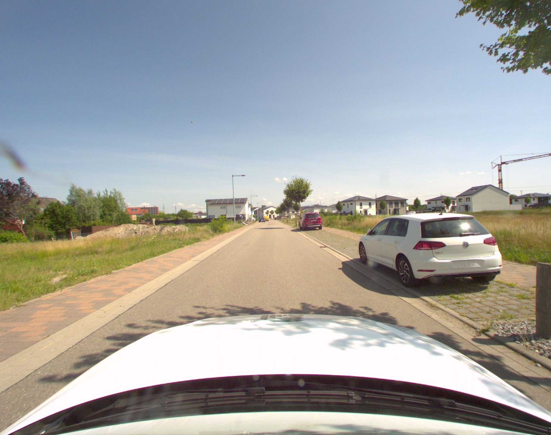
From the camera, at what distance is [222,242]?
50.6 ft

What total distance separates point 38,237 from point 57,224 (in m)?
5.42

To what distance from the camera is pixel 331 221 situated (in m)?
28.8

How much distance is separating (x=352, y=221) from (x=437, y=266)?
1880cm

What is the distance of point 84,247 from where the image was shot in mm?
19265

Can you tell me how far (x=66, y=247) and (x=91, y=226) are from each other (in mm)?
34809

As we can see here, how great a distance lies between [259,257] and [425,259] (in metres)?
6.04

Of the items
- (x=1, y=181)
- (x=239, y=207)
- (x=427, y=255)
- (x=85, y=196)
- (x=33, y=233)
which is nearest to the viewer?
(x=427, y=255)

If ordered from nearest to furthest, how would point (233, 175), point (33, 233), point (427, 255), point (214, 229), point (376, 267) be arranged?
1. point (427, 255)
2. point (376, 267)
3. point (214, 229)
4. point (233, 175)
5. point (33, 233)

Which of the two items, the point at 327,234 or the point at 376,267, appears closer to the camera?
the point at 376,267

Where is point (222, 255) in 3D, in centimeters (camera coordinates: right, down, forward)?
(-206, 146, 1036)

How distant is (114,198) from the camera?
2448 inches

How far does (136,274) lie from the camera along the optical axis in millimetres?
7211

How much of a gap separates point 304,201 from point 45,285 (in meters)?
27.1

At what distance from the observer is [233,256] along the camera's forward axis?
10064 millimetres

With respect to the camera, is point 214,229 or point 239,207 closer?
point 214,229

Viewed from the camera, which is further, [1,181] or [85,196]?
[85,196]

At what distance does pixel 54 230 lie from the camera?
140ft

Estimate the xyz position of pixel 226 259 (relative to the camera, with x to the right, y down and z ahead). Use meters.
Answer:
(-1.70, 1.47, 9.34)

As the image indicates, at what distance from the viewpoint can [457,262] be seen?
4774mm

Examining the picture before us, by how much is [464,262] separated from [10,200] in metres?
49.2

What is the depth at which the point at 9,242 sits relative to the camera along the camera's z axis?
31.1 meters

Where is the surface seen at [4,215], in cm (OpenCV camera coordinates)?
(-3638, -33, 3594)
